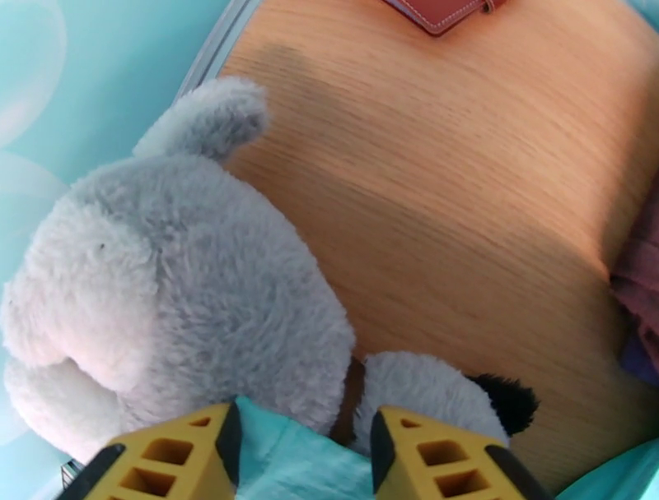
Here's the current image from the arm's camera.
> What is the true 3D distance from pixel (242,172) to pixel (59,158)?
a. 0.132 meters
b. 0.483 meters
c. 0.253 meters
a
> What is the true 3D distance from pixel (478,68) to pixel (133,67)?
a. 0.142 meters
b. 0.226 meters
b
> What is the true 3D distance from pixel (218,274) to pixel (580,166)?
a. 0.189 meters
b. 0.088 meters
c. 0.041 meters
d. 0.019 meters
a
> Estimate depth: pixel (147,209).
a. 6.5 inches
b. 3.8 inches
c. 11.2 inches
b
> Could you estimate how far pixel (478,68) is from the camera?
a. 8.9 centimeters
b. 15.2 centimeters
b
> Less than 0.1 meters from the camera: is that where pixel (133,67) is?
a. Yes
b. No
b
